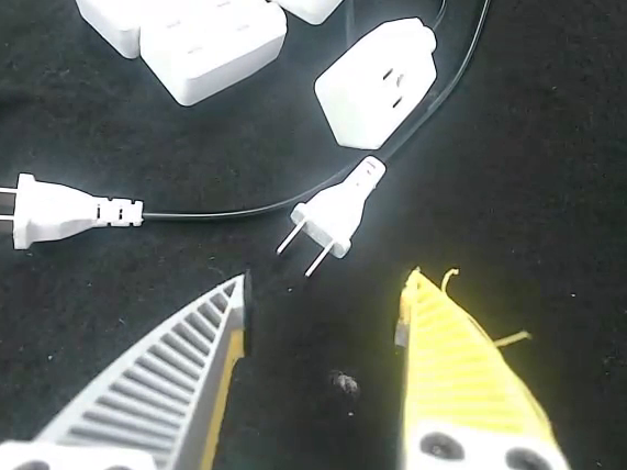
What depth would a depth sensor at the camera report for the loose white two-prong plug at 334,219 in metres?

0.174 metres

Between point 474,76 and the loose white two-prong plug at 334,219, what's the distance in metres?

0.103 metres

point 156,10 vs point 474,76, which is further away

point 474,76

distance from point 306,159 to point 35,63 in metres?

0.108 metres

Depth reading at point 358,380 in metres?

0.174 metres

Depth reading at point 603,368 in metres?

0.194 metres

Report the depth value at point 306,159. Answer in metres.

0.192 metres

What's the camera's distance to point 361,425 in metres?

0.170 metres

